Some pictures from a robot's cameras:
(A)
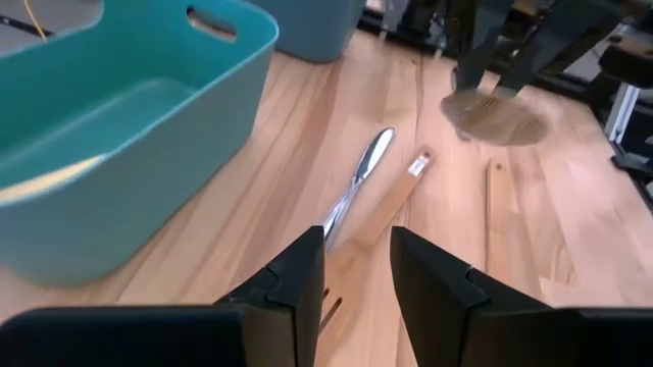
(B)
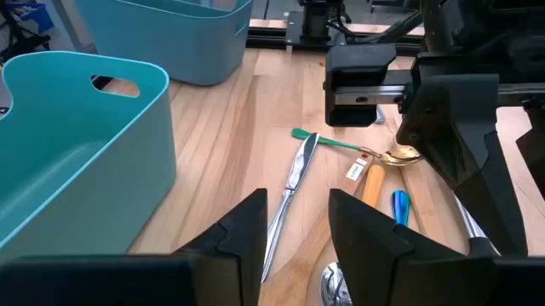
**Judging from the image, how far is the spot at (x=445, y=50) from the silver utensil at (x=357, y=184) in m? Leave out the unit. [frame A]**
0.397

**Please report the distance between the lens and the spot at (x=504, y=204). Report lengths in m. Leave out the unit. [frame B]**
0.114

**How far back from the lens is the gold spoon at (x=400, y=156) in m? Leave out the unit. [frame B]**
0.321

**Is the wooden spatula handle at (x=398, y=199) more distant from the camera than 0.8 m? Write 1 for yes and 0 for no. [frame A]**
0

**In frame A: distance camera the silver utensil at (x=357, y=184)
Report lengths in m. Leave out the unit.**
0.349

